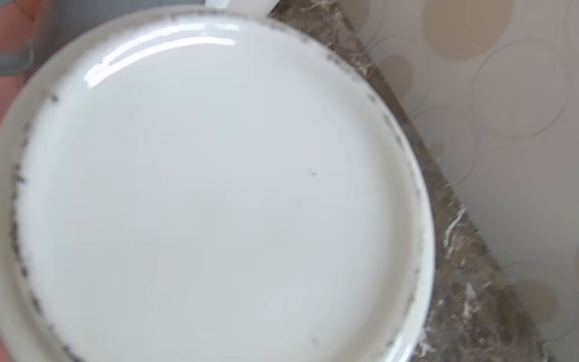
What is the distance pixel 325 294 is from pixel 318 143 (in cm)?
2.7

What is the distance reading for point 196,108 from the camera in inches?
3.07

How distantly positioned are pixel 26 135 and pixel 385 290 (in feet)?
0.205

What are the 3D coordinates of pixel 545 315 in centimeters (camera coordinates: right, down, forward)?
(32.8, 16.6, 56.9)

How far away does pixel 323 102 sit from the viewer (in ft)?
0.289

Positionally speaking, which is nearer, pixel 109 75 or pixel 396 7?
pixel 109 75

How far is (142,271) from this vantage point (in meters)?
0.063

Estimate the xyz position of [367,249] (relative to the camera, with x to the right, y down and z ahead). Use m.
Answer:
(0.014, 0.012, 0.078)

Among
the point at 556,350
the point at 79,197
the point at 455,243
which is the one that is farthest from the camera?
the point at 556,350

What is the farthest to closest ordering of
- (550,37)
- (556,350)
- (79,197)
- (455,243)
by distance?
(556,350), (550,37), (455,243), (79,197)

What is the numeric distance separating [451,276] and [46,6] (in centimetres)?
39.5

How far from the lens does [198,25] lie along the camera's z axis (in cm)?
8.3

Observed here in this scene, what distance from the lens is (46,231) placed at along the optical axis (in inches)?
2.35

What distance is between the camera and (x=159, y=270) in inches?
2.50

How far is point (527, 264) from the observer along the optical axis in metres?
0.574

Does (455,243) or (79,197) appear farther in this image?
(455,243)

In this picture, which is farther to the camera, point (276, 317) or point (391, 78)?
point (391, 78)

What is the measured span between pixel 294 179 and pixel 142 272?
1.22 inches

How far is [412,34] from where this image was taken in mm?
620

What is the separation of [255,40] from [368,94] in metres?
0.025

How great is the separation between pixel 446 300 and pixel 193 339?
15.61 inches

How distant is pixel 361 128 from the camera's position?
89 millimetres

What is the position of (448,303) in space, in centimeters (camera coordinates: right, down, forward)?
(15.0, 11.1, 41.3)
